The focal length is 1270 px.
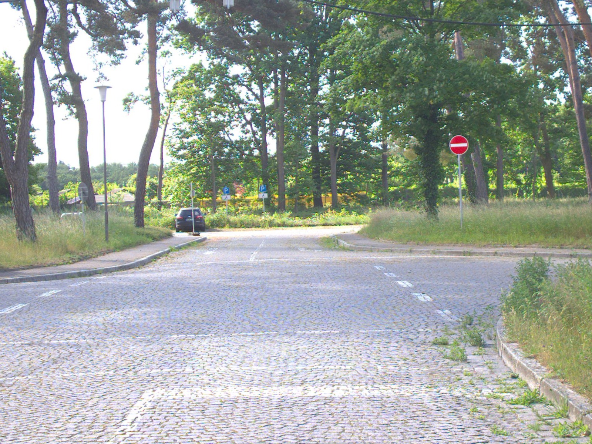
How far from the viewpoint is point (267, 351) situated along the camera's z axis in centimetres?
1272

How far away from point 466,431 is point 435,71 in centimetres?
3460

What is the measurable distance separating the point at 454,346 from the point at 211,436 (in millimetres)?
5394

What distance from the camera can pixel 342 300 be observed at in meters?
18.8

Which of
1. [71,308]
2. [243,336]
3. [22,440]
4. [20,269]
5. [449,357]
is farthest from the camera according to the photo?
[20,269]

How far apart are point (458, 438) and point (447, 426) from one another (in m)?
0.46

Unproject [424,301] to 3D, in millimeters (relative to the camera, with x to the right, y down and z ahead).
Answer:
(1862, 1145, 18400)

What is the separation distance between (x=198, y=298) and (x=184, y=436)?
11.7 m

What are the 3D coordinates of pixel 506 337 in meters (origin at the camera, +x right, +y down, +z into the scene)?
(2.20, 1.20, 13.23)

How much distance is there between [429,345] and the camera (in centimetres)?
1317

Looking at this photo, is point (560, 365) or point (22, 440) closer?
point (22, 440)

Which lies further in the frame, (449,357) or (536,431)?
(449,357)

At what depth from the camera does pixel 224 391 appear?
10.2m

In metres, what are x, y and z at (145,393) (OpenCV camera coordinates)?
(-1.20, 1.36, 10.14)

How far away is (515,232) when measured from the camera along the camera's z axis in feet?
121

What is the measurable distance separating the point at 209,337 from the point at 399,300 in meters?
5.05

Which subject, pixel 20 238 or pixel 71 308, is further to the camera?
pixel 20 238

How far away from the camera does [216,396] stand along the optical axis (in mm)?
9898

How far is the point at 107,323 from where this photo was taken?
16.3 meters

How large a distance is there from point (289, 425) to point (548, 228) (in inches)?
1109

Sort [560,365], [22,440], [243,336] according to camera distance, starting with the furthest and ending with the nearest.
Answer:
[243,336] > [560,365] > [22,440]

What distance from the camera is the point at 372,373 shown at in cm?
1119

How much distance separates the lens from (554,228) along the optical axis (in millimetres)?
35605
